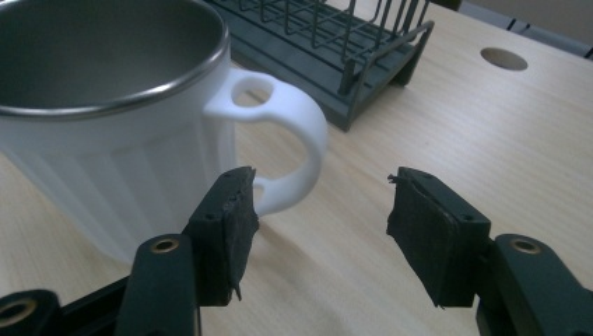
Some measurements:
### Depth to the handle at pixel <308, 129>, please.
0.11 meters

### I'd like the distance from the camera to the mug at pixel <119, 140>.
0.09 meters

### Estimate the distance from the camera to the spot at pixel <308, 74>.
0.25 meters

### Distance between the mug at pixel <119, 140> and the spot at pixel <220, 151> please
0.03 meters

